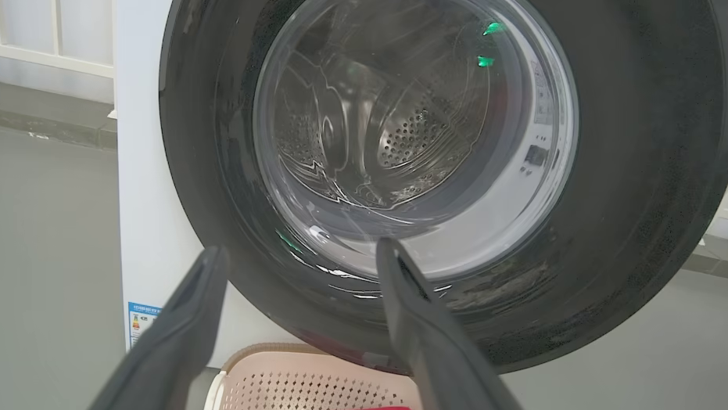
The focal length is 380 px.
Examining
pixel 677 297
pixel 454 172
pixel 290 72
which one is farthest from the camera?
pixel 677 297

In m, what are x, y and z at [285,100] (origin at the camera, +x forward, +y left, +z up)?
(0.395, 0.084, 0.112)

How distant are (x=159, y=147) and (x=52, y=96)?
0.981 metres

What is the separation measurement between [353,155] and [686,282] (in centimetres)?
136.6

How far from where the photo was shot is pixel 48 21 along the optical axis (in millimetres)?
868

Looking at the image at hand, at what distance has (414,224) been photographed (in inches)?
19.10

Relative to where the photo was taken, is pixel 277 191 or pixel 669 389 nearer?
pixel 277 191

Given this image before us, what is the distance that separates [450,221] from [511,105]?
151 millimetres

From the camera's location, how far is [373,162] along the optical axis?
44.8 centimetres

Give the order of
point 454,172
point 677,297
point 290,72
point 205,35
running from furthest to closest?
point 677,297 → point 454,172 → point 290,72 → point 205,35

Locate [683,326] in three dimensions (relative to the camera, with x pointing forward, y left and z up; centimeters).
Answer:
(111.0, -84.2, -32.1)

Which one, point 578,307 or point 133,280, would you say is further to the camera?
point 133,280

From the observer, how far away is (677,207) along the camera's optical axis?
0.979 ft

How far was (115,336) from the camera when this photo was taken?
0.528 metres

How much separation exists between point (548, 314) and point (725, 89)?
0.216 m

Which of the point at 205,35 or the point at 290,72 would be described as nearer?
the point at 205,35

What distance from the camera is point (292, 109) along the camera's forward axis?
15.85 inches

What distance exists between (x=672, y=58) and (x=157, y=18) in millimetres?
410

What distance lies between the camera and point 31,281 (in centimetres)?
54.8

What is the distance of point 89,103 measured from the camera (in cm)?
102.5

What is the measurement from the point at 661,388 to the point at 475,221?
2.346 feet

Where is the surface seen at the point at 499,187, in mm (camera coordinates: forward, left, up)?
(468, -155, 21)

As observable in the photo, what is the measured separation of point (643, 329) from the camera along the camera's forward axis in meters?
1.042
